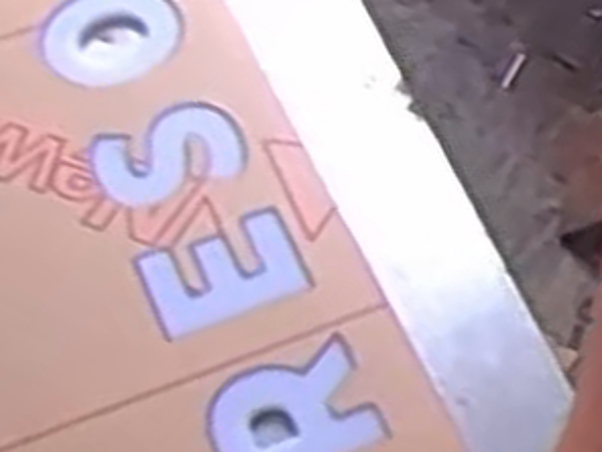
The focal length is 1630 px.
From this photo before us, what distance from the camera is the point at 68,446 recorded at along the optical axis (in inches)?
11.71

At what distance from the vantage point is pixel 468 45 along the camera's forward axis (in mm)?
1384

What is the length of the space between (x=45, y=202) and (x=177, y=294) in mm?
37

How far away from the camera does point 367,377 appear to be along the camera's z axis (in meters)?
0.300

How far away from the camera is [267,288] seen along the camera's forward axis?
1.029 feet

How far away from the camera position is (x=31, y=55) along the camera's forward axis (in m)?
0.353

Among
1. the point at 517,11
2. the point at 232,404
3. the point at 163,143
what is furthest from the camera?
the point at 517,11

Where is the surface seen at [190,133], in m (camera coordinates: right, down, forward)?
(-0.022, -0.019, 0.336)

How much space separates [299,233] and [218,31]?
2.24 inches

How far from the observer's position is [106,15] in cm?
36.0

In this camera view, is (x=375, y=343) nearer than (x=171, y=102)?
Yes

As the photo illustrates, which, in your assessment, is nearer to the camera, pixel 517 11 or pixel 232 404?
pixel 232 404

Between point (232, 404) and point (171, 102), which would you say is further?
point (171, 102)

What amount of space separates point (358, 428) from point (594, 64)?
3.707 feet

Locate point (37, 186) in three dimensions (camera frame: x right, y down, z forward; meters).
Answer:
(-0.053, -0.008, 0.334)

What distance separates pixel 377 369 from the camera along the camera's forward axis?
30.1 centimetres

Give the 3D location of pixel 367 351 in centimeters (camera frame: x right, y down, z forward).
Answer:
(1.2, 2.3, 30.4)

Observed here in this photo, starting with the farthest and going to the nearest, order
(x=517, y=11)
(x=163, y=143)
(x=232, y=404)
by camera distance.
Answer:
(x=517, y=11), (x=163, y=143), (x=232, y=404)

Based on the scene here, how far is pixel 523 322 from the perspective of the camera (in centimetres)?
30.9

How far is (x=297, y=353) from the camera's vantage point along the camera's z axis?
0.304 metres

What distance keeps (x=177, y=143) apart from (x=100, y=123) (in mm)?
17

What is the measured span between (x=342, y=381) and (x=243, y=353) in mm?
20

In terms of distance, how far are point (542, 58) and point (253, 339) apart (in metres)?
1.113
